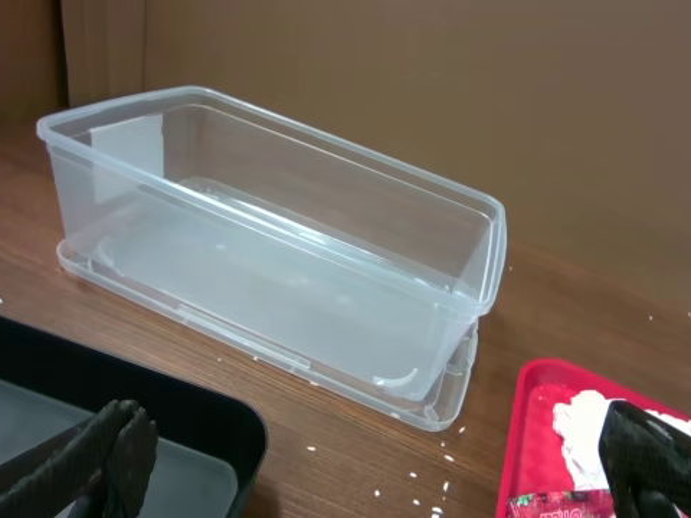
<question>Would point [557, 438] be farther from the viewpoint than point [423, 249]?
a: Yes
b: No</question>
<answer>b</answer>
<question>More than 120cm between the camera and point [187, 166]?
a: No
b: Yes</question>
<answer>a</answer>
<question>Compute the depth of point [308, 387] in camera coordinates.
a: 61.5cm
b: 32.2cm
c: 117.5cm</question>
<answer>b</answer>
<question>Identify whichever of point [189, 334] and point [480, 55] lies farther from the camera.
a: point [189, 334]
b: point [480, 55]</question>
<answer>b</answer>
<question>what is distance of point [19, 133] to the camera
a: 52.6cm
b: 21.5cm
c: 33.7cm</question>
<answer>a</answer>
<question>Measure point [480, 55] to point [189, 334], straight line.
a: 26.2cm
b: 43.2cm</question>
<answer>b</answer>
